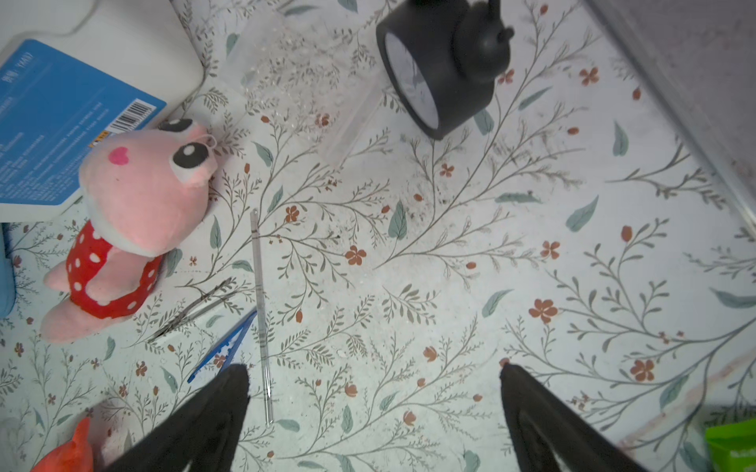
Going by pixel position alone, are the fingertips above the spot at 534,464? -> Yes.
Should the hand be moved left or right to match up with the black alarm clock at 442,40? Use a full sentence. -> Measured against the claw, the black alarm clock at 442,40 lies right.
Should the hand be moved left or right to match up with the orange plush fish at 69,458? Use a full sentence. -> Measured against the claw, the orange plush fish at 69,458 lies left.
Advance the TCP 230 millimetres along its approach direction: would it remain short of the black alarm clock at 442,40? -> No.
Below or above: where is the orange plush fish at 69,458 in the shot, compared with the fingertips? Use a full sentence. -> In the shot, the orange plush fish at 69,458 is below the fingertips.
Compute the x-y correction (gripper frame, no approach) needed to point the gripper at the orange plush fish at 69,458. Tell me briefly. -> Shift 0.300 metres to the left and 0.218 metres down.
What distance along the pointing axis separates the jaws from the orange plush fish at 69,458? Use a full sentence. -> Depth-wise, along the approach, the orange plush fish at 69,458 lies in front of the fingers by 0.079 metres.
